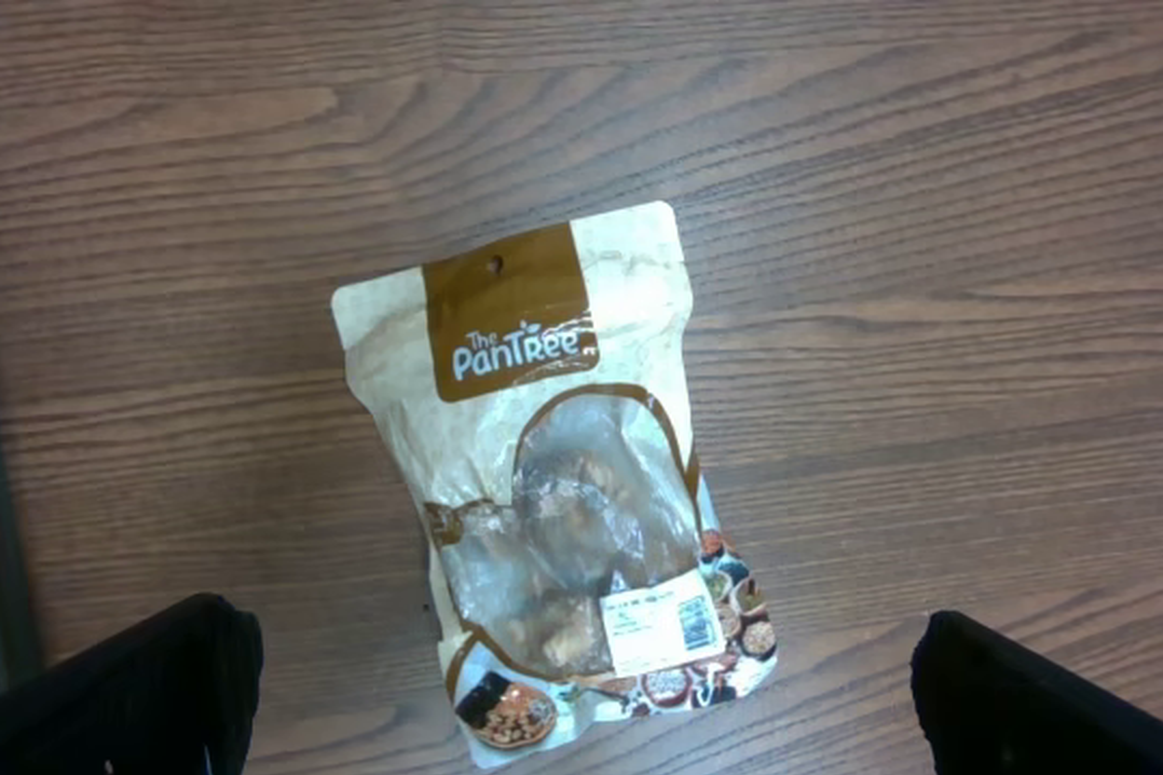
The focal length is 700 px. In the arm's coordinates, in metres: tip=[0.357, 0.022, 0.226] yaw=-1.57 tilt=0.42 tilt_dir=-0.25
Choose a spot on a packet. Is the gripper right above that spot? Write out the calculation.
Packet: pixel (516, 374)
Spot straight below the gripper: (527, 445)
Offset right in the image ≈ -0.005 m
Offset up in the image ≈ 0.030 m
Image right, in the arm's axes = (cos(yaw), sin(yaw)) = (cos(-1.57), sin(-1.57)) = (0.001, -1.000)
Image up, in the arm's axes = (-sin(yaw), cos(yaw)) = (1.000, 0.001)
Move = offset right × image right + offset up × image up = -0.005 × (0.001, -1.000) + 0.030 × (1.000, 0.001) = (0.030, 0.005) m
New position = tip + move = (0.357, 0.022) + (0.030, 0.005) = (0.387, 0.027) m
Distance to move = √(0.030² + 0.005²) = 0.030 m
Lined up (within 0.02 m)? 0.030 ≥ 0.02, so no
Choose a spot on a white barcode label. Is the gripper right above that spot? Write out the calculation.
White barcode label: pixel (663, 633)
Spot straight below the gripper: (527, 445)
Offset right in the image ≈ 0.058 m
Offset up in the image ≈ -0.081 m
Image right, in the arm's axes = (cos(yaw), sin(yaw)) = (cos(-1.57), sin(-1.57)) = (0.001, -1.000)
Image up, in the arm's axes = (-sin(yaw), cos(yaw)) = (1.000, 0.001)
Move = offset right × image right + offset up × image up = 0.058 × (0.001, -1.000) + (-0.081) × (1.000, 0.001) = (-0.081, -0.058) m
New position = tip + move = (0.357, 0.022) + (-0.081, -0.058) = (0.276, -0.036) m
Distance to move = √((-0.081)² + (-0.058)²) = 0.100 m
Lined up (within 0.02 m)? 0.100 ≥ 0.02, so no
